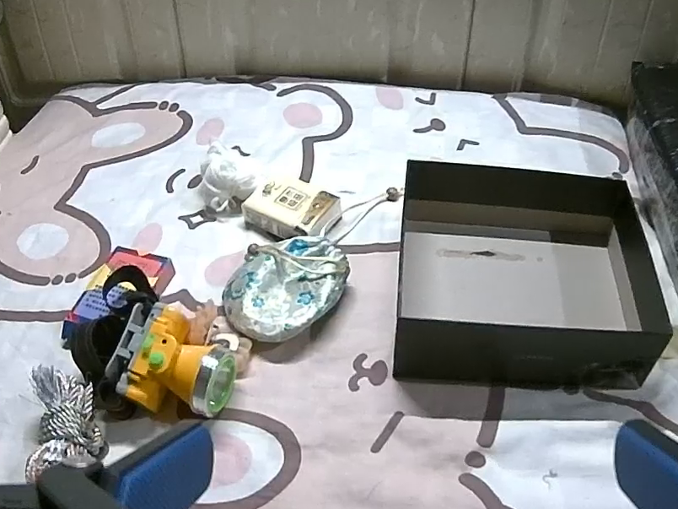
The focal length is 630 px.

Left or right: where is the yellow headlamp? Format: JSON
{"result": "left"}

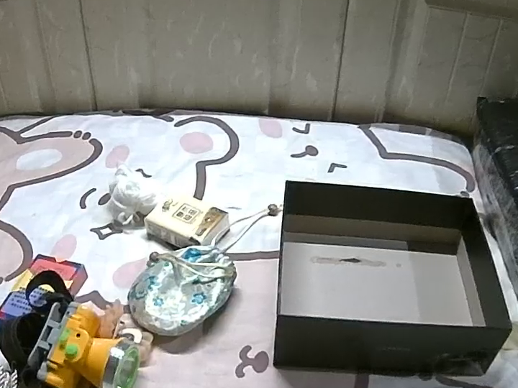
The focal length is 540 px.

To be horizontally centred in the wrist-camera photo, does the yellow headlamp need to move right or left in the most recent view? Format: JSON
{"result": "right"}

